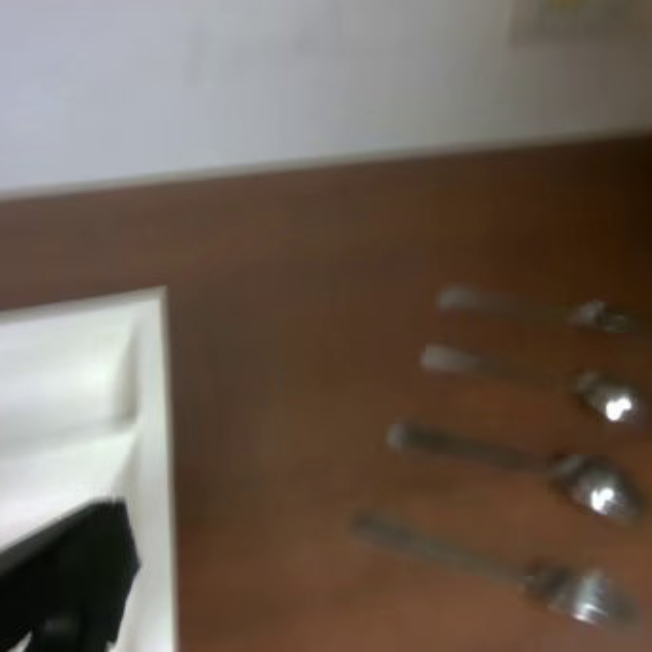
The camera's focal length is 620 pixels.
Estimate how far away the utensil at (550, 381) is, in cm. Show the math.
True size ≈ 18.0 cm
Edge pixels: (425, 346), (643, 408)
Size in the image = √((643 - 425)² + (408 - 346)²) = 227 px
Depth = focal length · true size / size in the image = 620 · 18.0 / 227 = 49.2 cm
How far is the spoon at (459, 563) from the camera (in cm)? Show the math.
True size ≈ 17.4 cm
Edge pixels: (363, 539), (634, 607)
Size in the image = √((634 - 363)² + (607 - 539)²) = 279 px
Depth = focal length · true size / size in the image = 620 · 17.4 / 279 = 38.7 cm
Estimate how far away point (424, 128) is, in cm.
70.4
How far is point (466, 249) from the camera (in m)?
0.605
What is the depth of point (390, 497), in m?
0.419
